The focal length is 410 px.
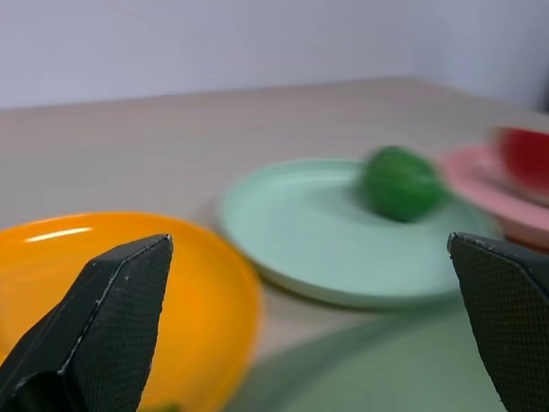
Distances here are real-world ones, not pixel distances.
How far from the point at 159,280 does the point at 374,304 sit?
6.46 inches

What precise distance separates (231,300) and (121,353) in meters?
0.160

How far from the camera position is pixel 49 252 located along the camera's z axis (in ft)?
0.901

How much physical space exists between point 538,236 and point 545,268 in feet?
0.870

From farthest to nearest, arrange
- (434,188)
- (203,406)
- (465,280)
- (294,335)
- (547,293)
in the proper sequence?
1. (434,188)
2. (294,335)
3. (203,406)
4. (465,280)
5. (547,293)

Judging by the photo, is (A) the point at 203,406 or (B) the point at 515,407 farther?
(A) the point at 203,406

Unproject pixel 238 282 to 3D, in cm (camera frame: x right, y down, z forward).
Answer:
(-2.0, 4.4, 23.4)

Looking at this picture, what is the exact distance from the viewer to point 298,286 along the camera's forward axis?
239 mm

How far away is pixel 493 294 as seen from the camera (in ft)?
0.269

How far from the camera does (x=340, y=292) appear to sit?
230 mm

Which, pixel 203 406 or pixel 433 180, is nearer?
pixel 203 406

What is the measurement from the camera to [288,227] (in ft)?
1.055

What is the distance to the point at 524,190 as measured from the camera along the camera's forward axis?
359 mm

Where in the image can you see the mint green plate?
[304, 247]

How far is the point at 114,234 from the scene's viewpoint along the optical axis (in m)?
0.287

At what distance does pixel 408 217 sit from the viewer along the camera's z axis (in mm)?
322

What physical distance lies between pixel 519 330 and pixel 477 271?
0.058 ft

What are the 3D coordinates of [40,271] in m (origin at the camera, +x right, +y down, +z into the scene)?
(-0.152, 0.043, 0.263)
